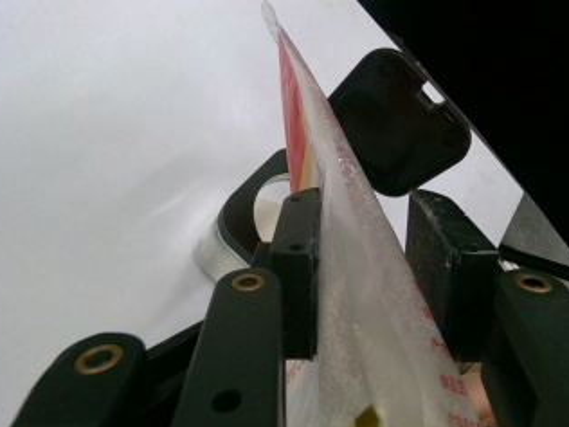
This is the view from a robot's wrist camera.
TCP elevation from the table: 18cm
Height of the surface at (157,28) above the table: 0cm
